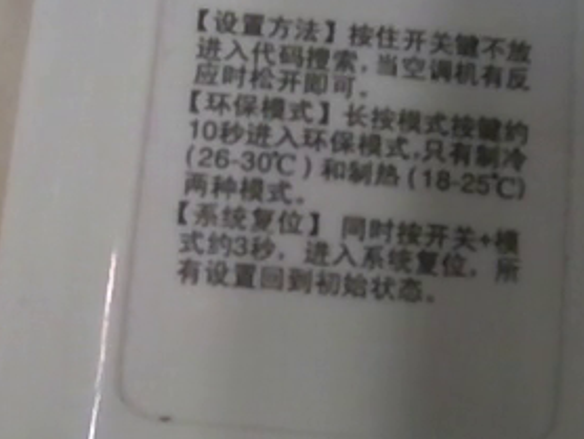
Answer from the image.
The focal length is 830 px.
the surface at (322, 379) camera distance: 0.06 m
sensor-to-surface at (582, 316) distance: 0.06 m
depth of the surface at (66, 251): 0.06 m
the surface at (34, 116) depth value: 0.06 m
range the surface at (66, 251) to the surface at (582, 316): 0.04 m
